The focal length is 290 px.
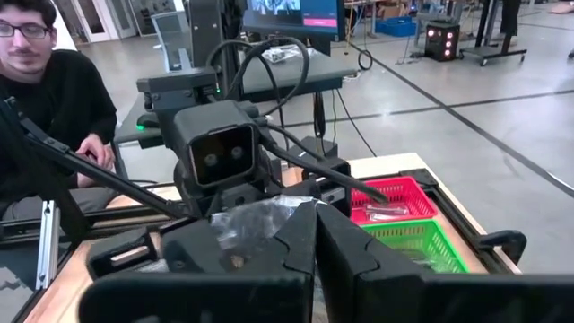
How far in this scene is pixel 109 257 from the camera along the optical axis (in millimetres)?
165

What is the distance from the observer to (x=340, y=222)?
0.282 feet

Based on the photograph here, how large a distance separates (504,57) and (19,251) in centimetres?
571.8

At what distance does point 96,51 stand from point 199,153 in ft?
20.66

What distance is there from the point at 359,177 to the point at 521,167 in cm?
206.2

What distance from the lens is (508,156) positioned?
7.275ft

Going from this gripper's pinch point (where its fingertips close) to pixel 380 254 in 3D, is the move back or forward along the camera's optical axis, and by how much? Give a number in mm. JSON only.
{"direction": "back", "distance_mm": 43}

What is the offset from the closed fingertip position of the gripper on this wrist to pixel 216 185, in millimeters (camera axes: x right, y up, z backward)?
(-60, 3, -92)

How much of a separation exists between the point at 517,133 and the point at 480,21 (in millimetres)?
3302

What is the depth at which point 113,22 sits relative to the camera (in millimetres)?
5110

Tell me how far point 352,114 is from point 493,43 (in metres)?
3.41

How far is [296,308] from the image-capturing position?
3.6 centimetres

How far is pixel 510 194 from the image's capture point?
72.87 inches

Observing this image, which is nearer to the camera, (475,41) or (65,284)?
(65,284)

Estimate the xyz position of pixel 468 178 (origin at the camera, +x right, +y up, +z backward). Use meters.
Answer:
(1.271, -0.113, -2.032)

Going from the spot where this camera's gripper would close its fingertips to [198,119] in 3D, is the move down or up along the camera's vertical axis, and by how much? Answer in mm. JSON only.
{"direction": "up", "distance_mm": 47}

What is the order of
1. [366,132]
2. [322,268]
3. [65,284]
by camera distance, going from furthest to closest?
1. [366,132]
2. [65,284]
3. [322,268]

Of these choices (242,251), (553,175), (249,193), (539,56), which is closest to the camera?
(242,251)

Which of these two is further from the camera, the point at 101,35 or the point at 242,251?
the point at 101,35

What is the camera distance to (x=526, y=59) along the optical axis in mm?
4223

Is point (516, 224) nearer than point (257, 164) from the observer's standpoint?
No

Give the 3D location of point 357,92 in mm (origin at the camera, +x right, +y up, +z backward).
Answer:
(899, 908, -3764)

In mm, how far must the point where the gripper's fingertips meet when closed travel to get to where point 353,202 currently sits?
492

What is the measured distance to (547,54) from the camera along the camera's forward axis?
4316 mm

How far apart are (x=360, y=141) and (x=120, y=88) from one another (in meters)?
2.87

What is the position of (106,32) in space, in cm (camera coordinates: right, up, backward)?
(-324.4, 232.3, -513.7)

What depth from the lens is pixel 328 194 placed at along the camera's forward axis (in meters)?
0.23
